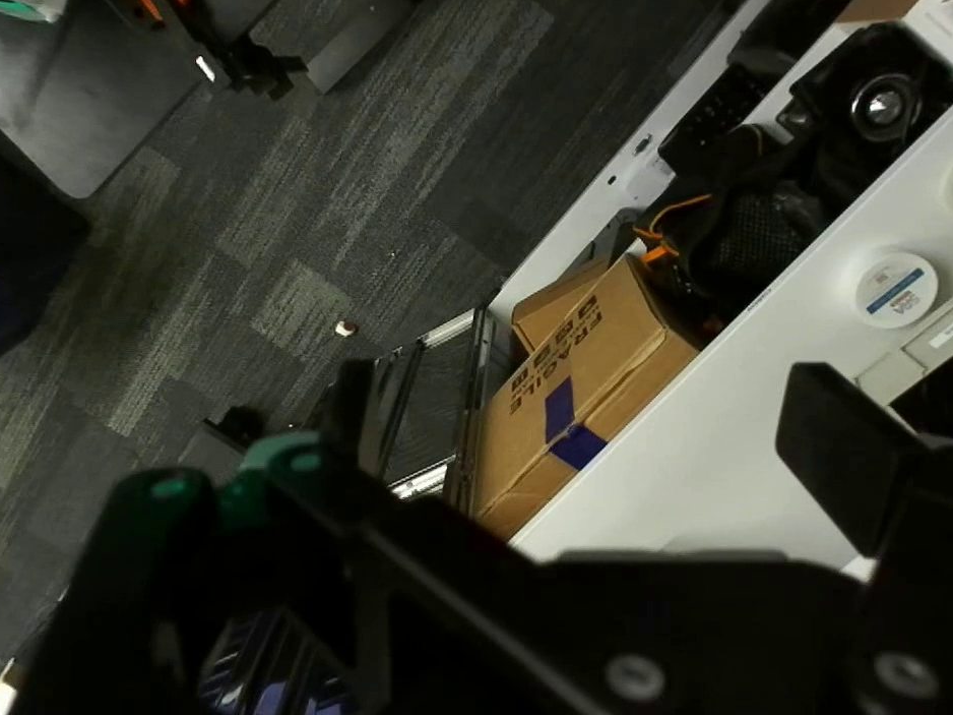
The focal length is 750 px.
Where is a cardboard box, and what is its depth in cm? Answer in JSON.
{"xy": [598, 370], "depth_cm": 88.6}
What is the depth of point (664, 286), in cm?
91.4
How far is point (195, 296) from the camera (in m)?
1.921
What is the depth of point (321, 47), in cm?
165.9
